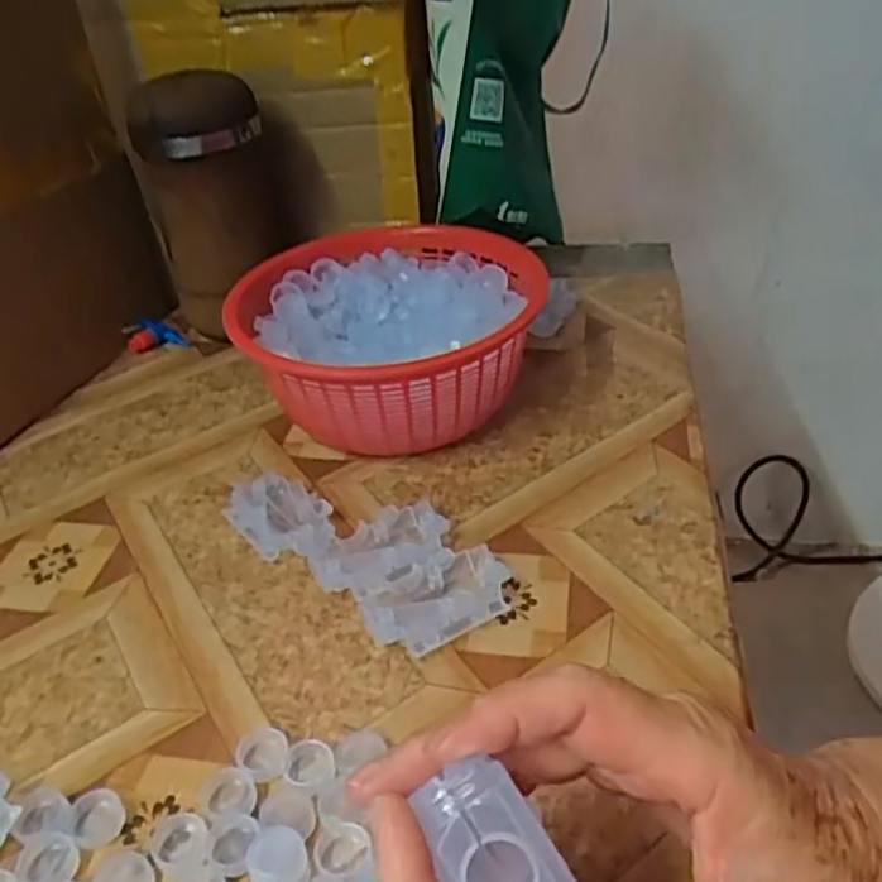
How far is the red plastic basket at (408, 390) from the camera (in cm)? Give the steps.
Edges: (223, 303), (544, 303)
Physical size ≈ 19.8 cm
Size in pixels = 544 − 223 = 321 px
Focal length ≈ 860 px
Distance from the camera = focal length × physical size ÷ size in pixels = 860 × 19.8 ÷ 321 = 53.0 cm
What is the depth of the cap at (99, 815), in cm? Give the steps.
Edges: (99, 788), (99, 849)
Physical size ≈ 2.3 cm
Size in pixels = 849 − 788 = 61 px
Distance from the camera = focal length × physical size ÷ size in pixels = 860 × 2.3 ÷ 61 = 32.4 cm
